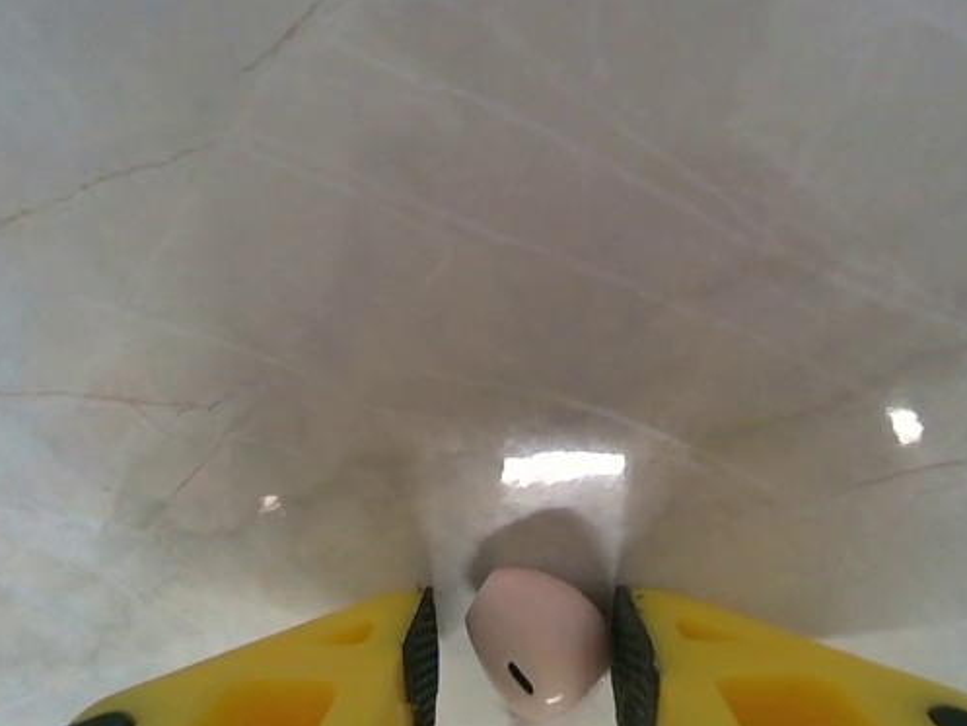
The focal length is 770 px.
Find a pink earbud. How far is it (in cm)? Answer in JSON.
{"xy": [539, 635], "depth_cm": 8.5}
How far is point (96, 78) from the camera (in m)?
0.07
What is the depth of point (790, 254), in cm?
6.9
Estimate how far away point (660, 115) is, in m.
0.06
